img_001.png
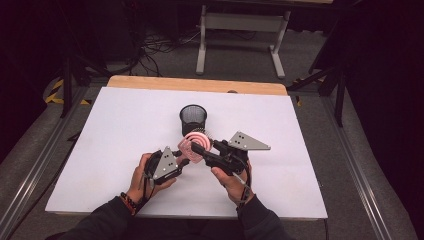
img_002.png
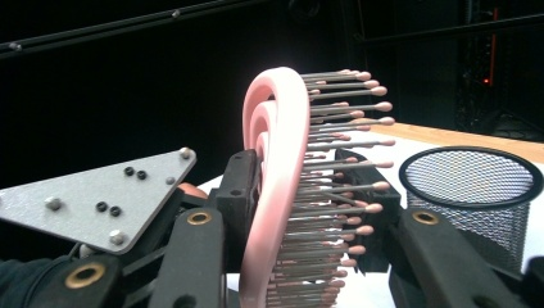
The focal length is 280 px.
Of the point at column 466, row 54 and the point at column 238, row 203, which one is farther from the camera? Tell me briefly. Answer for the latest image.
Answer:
It would be the point at column 466, row 54.
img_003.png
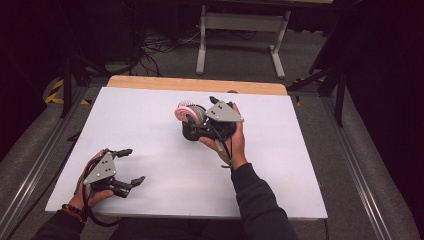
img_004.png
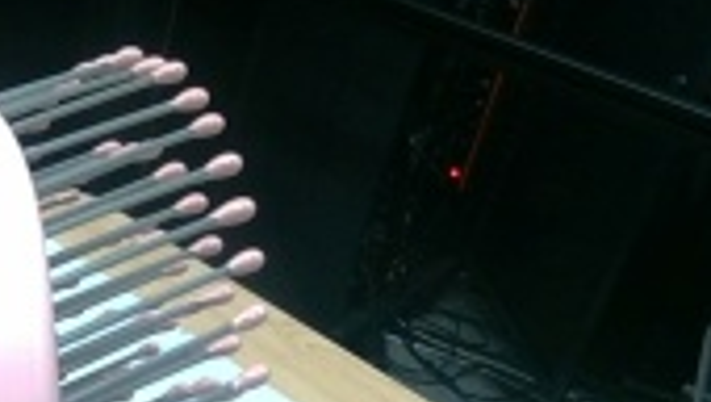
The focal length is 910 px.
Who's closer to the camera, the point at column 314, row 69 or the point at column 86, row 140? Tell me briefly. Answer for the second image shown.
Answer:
The point at column 86, row 140 is closer.
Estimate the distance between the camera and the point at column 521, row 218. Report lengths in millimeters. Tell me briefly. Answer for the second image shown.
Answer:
Somewhere near 184 millimeters.
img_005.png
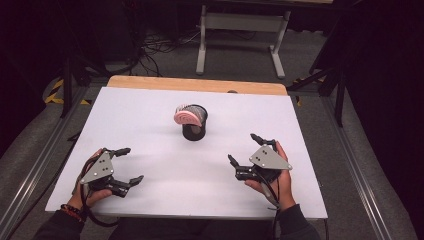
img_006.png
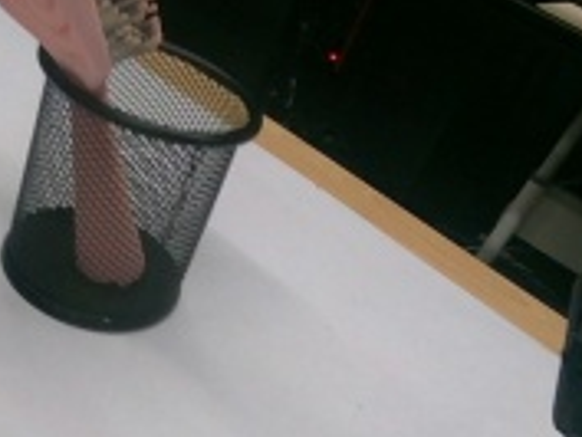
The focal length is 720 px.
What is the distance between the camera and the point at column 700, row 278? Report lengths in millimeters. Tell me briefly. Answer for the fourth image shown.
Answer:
Roughly 1787 millimeters from the viewpoint.
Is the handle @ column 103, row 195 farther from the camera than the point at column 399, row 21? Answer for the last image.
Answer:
No.
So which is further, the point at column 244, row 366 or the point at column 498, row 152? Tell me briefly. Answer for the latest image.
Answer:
That's the point at column 498, row 152.
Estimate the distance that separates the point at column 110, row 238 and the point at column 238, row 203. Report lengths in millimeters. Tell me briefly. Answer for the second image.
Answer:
The distance is about 80 millimeters.
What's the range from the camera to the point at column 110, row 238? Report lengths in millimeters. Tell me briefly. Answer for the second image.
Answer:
About 119 millimeters.
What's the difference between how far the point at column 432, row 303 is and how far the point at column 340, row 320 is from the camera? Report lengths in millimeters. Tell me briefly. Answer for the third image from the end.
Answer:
The point at column 432, row 303 is 351 millimeters farther back.
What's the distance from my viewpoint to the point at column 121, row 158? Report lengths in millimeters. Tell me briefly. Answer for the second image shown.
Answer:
The point at column 121, row 158 sits about 1058 millimeters away.
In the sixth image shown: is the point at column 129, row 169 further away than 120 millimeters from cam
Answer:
Yes.
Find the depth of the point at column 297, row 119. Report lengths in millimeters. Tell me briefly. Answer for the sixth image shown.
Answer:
I'd say 2167 millimeters.
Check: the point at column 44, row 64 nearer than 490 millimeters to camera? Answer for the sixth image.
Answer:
Yes.
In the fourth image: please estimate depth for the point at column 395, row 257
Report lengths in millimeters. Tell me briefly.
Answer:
It's roughly 1956 millimeters from the lens.
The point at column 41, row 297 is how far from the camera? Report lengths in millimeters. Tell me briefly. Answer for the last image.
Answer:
It's about 286 millimeters away.
